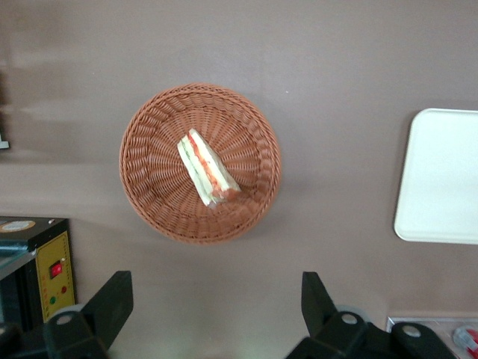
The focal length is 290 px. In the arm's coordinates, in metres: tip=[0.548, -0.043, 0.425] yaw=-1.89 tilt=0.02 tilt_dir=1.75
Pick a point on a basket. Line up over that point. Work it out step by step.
Basket: pixel (149, 202)
Where the gripper would land: (238, 172)
Error right in the image ≈ -0.172 m
Error up in the image ≈ -0.054 m
Image right, in the arm's axes = (cos(yaw), sin(yaw)) = (cos(-1.89), sin(-1.89)) = (-0.314, -0.949)
Image up, in the arm's axes = (-sin(yaw), cos(yaw)) = (0.949, -0.314)
Move = error right * image right + error up * image up = -0.172 * (-0.314, -0.949) + (-0.054) * (0.949, -0.314) = (0.003, 0.180) m
New position = tip + move = (0.548, -0.043) + (0.003, 0.180) = (0.551, 0.137) m
Length of the move = sqrt(0.003^2 + 0.180^2) = 0.180 m
Lined up already (within 0.02 m)? 0.180 >= 0.02, so no
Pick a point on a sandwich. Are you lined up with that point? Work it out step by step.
Sandwich: pixel (208, 169)
Where the gripper would land: (238, 172)
Error right in the image ≈ -0.047 m
Error up in the image ≈ 0.019 m
Image right, in the arm's axes = (cos(yaw), sin(yaw)) = (cos(-1.89), sin(-1.89)) = (-0.314, -0.949)
Image up, in the arm's axes = (-sin(yaw), cos(yaw)) = (0.949, -0.314)
Move = error right * image right + error up * image up = -0.047 * (-0.314, -0.949) + 0.019 * (0.949, -0.314) = (0.033, 0.039) m
New position = tip + move = (0.548, -0.043) + (0.033, 0.039) = (0.581, -0.004) m
Length of the move = sqrt(0.033^2 + 0.039^2) = 0.051 m
Lined up (within 0.02 m)? 0.051 >= 0.02, so no
